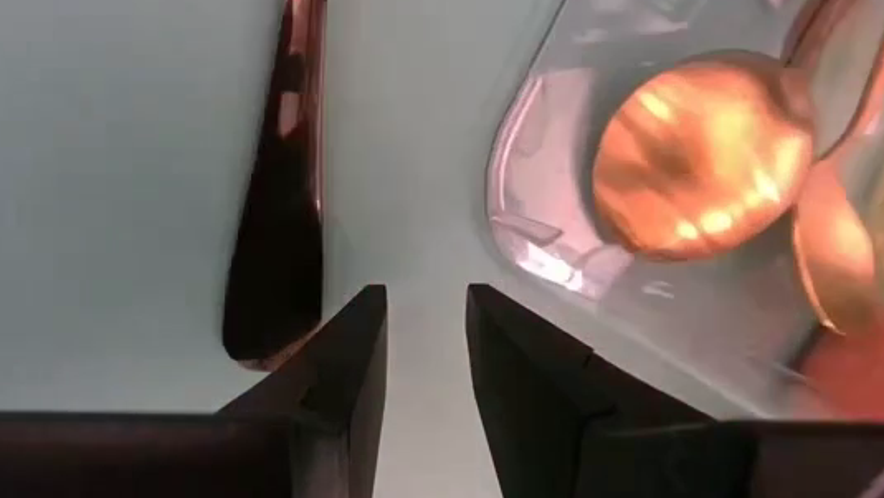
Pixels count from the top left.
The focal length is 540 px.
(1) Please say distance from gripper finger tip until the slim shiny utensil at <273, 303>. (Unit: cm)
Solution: Approximately 3.1 centimetres.
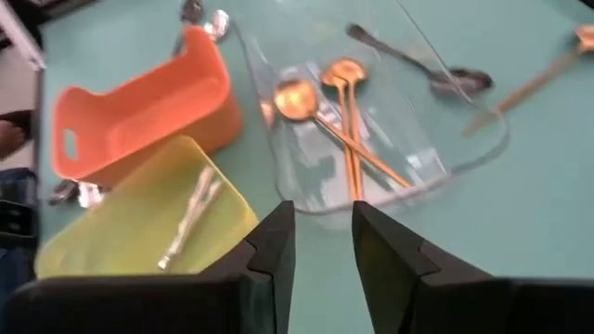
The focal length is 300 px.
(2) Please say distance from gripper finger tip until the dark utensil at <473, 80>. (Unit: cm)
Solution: Approximately 30.2 centimetres.
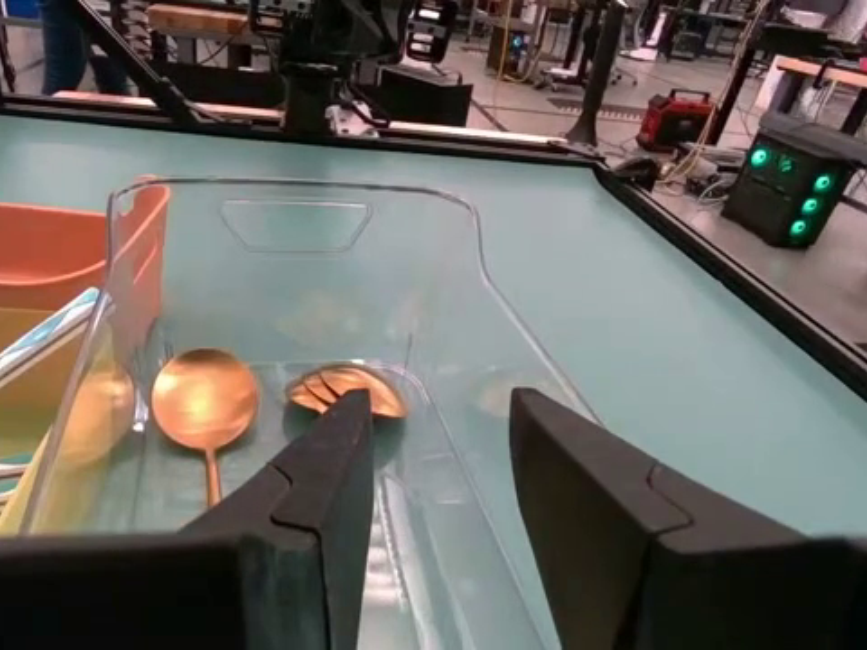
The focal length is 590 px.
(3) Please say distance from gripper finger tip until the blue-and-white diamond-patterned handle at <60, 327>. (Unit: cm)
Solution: Approximately 18.7 centimetres.
